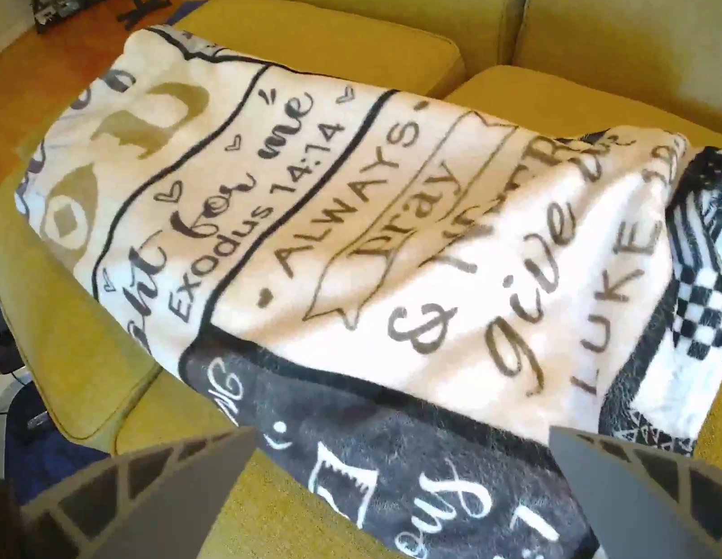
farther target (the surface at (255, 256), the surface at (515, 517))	the surface at (255, 256)
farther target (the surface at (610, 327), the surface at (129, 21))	the surface at (129, 21)
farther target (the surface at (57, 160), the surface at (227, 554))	the surface at (57, 160)
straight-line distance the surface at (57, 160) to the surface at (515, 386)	0.567 m
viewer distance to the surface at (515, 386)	0.235 m
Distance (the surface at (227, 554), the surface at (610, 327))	0.316 m
